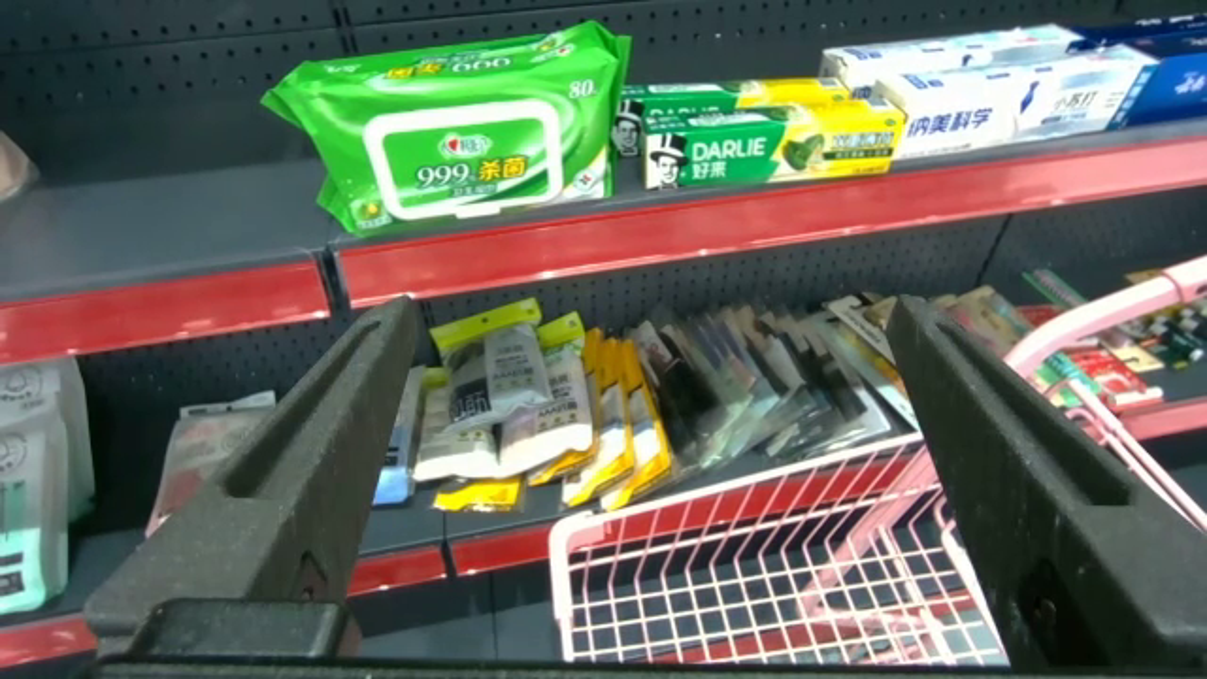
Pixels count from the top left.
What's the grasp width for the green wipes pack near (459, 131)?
10.5 cm

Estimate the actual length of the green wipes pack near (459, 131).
18.2 cm

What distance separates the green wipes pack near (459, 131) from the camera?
37.7 cm

